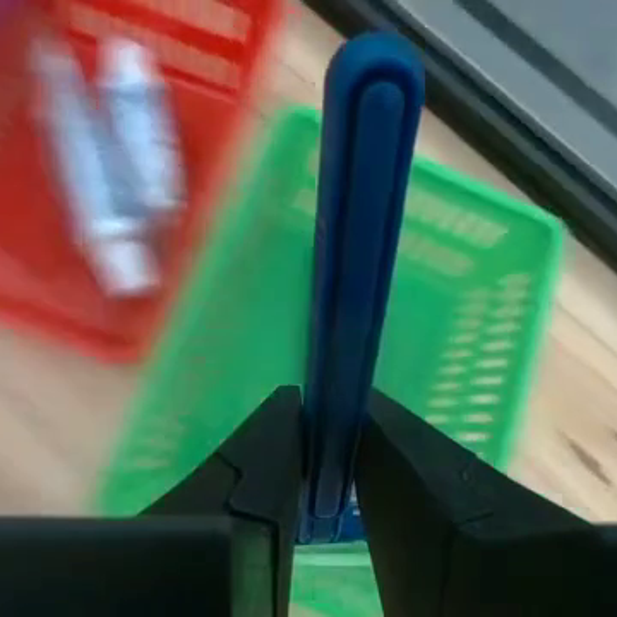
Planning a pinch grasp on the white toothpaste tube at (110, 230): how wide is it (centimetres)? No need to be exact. 2cm.
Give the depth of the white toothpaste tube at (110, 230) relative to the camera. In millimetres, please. 209mm.
